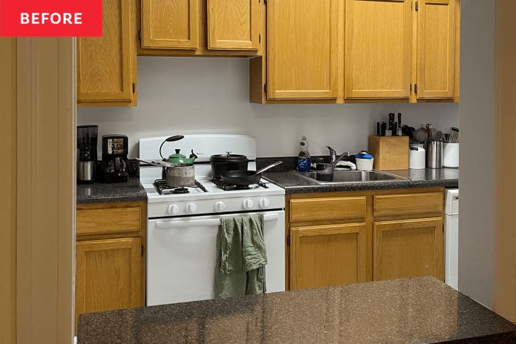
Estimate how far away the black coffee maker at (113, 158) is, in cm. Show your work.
Edge pixels: (115, 134), (114, 182)
True span ≈ 27.6 cm
Apparent span = √((115 - 114)² + (182 - 134)²) = 48 px
Focal length ≈ 590 px
Depth = focal length · true span / apparent span = 590 · 27.6 / 48 = 339.2 cm
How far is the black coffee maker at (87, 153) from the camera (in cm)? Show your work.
Edge pixels: (87, 125), (87, 182)
True span ≈ 32.8 cm
Apparent span = 182 - 125 = 57 px
Depth = focal length · true span / apparent span = 590 · 32.8 / 57 = 339.5 cm
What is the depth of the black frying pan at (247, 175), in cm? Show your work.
Edge pixels: (220, 176), (282, 162)
True span ≈ 35.6 cm
Apparent span = √((282 - 220)² + (176 - 162)²) = 64 px
Depth = focal length · true span / apparent span = 590 · 35.6 / 64 = 328.2 cm
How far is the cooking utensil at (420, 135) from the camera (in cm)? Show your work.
Edge pixels: (422, 124), (422, 143)
True span ≈ 13.2 cm
Apparent span = 143 - 124 = 19 px
Depth = focal length · true span / apparent span = 590 · 13.2 / 19 = 409.9 cm
